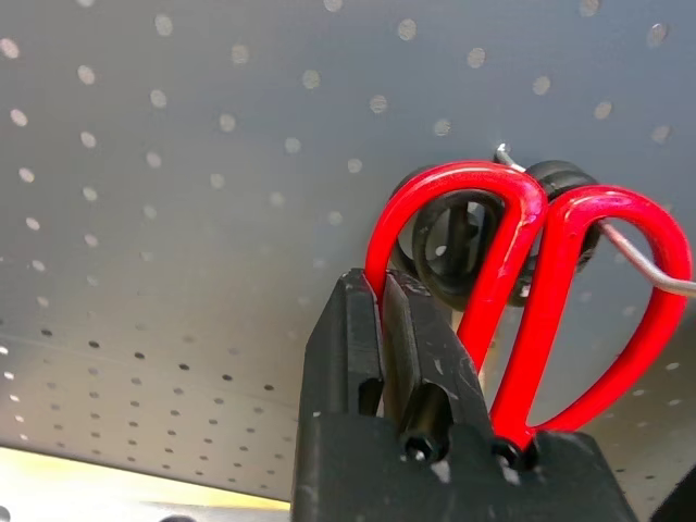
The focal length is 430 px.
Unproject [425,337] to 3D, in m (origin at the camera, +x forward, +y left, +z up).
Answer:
(0.090, -0.017, -0.015)

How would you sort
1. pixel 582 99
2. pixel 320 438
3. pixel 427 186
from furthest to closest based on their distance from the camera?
pixel 582 99
pixel 427 186
pixel 320 438

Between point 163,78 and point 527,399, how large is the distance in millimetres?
148

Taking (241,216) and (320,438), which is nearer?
(320,438)

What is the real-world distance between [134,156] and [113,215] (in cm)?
3.0

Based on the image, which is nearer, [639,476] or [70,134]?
[70,134]

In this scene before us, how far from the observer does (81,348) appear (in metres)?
0.221

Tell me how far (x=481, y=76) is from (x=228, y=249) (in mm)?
116

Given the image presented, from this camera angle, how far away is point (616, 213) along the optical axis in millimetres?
106

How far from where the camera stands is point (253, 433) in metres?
0.267

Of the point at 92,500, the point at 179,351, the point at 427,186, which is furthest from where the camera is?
the point at 92,500

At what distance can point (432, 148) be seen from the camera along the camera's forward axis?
0.153 meters

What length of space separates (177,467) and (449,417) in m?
0.280

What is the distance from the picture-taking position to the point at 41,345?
0.722 ft

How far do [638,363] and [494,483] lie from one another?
0.091 meters

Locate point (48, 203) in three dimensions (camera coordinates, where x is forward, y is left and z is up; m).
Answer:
(0.169, 0.117, 0.025)

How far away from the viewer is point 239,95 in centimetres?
14.3

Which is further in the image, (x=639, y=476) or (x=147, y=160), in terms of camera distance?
(x=639, y=476)

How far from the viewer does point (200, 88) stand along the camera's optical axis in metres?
0.142

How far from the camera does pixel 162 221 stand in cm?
17.3

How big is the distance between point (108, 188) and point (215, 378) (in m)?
0.117

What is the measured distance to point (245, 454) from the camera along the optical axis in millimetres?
283

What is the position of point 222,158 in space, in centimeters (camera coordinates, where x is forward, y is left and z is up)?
(15.6, 4.5, 3.9)
